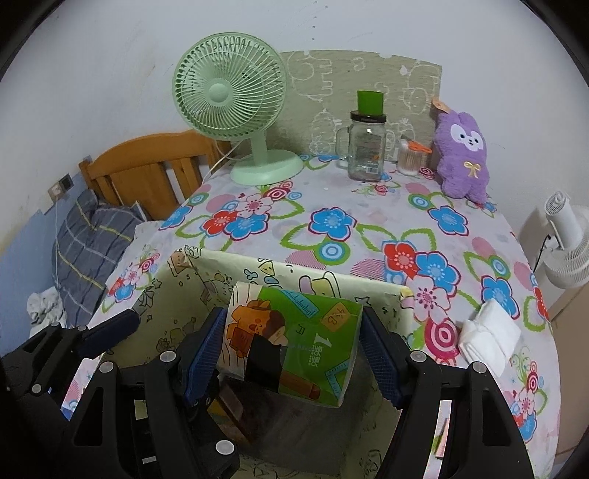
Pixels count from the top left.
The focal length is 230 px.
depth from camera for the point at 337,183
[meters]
0.438 m.

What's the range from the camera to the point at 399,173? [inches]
18.3 in.

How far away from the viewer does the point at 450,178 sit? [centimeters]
37.0 cm.

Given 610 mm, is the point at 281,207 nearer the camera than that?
Yes.

